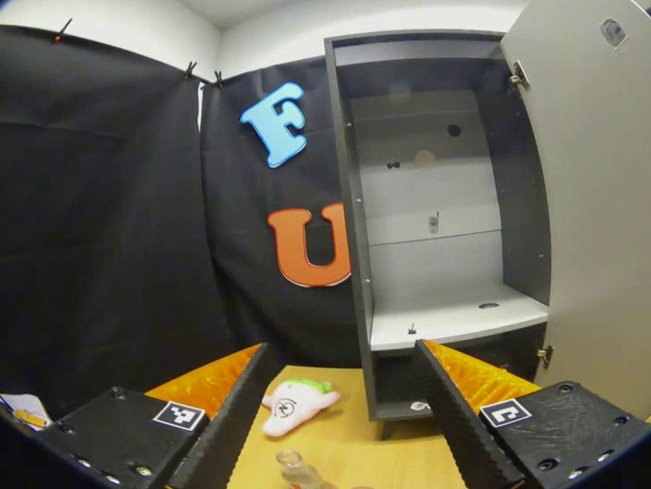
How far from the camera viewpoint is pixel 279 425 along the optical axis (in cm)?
51.7

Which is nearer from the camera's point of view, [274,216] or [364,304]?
[364,304]

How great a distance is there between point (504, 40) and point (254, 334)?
1166mm

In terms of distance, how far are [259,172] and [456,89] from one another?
683mm

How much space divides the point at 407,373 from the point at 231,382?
584 mm

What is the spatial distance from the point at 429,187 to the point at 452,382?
590mm

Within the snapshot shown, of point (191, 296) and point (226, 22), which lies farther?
point (226, 22)

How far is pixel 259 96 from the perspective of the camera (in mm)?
920

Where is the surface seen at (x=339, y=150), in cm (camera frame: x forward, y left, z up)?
(40.3, -2.0, 15.8)

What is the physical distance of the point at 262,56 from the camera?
1.136 m

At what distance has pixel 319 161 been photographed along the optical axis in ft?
2.858

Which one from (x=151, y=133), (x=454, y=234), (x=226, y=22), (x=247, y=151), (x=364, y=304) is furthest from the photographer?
(x=226, y=22)

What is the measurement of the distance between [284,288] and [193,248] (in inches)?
13.70

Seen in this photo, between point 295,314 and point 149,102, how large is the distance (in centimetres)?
95.8

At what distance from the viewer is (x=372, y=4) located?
0.953 m

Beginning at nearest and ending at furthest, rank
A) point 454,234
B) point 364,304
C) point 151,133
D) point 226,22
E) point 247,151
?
point 364,304 < point 454,234 < point 151,133 < point 247,151 < point 226,22

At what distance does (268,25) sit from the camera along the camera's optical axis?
3.777 ft

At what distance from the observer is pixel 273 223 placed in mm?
916

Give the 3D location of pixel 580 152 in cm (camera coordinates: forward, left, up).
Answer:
(23.5, -32.1, 12.4)

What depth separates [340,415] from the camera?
604 mm

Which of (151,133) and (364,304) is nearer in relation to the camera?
(364,304)

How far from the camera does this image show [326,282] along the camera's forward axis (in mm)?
873

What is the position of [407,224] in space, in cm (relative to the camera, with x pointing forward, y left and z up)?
(63.6, -18.9, 5.0)
